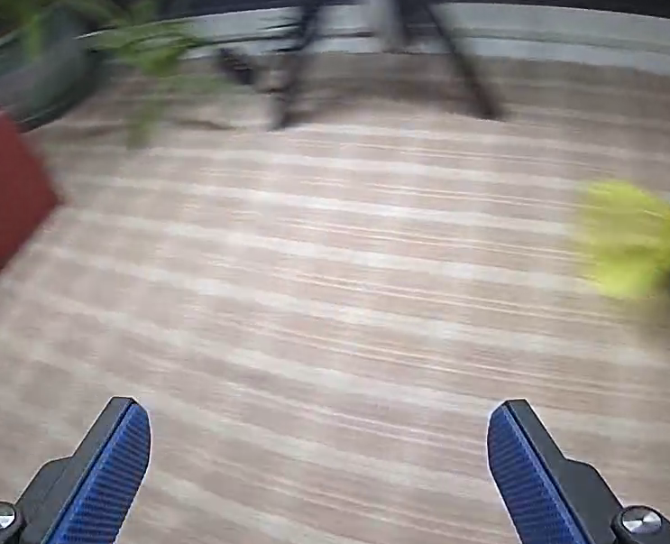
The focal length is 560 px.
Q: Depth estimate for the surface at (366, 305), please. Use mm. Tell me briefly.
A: In camera coordinates, the surface at (366, 305) has a depth of 298 mm.
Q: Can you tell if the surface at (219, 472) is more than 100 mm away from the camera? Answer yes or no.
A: yes
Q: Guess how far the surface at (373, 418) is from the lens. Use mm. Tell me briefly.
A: Looking through the camera, the surface at (373, 418) is about 254 mm away.
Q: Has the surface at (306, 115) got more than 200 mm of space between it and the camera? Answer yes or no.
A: yes
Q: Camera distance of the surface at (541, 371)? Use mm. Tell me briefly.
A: Seen from the camera, the surface at (541, 371) lies at a depth of 251 mm.
